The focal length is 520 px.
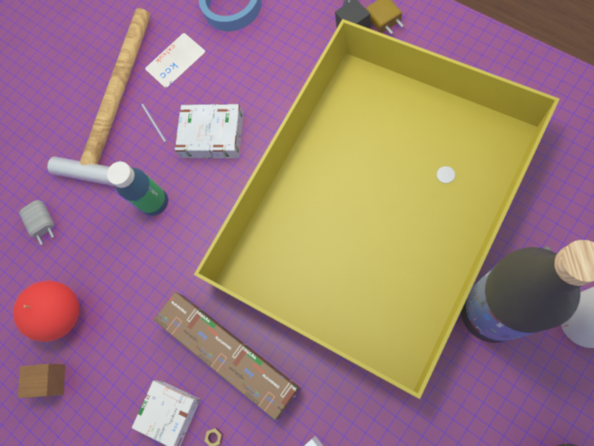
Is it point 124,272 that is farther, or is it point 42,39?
point 42,39

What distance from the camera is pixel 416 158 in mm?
721

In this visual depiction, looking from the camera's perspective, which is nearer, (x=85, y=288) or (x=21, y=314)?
(x=21, y=314)

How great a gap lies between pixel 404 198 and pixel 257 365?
0.29 m

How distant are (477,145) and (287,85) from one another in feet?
0.95

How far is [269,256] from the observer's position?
0.71m

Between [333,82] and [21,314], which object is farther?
[333,82]

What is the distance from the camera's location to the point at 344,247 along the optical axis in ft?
2.29

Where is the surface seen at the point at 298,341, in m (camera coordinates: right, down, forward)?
(0.001, 0.154, 0.676)

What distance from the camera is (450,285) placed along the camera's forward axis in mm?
666

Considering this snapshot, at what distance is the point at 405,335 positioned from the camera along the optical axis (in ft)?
2.15

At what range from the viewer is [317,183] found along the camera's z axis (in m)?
0.73

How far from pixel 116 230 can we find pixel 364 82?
0.42m

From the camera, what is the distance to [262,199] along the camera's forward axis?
28.89 inches

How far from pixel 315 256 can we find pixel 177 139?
0.26 m

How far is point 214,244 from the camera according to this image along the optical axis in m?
0.65

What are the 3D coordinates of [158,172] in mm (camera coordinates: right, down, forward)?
(-206, -76, 774)

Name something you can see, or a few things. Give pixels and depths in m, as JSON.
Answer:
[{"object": "coin", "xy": [445, 175], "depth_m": 0.706}, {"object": "box", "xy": [228, 355], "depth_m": 0.646}, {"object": "block", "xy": [41, 380], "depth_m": 0.667}, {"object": "bottle", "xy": [138, 189], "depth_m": 0.675}]
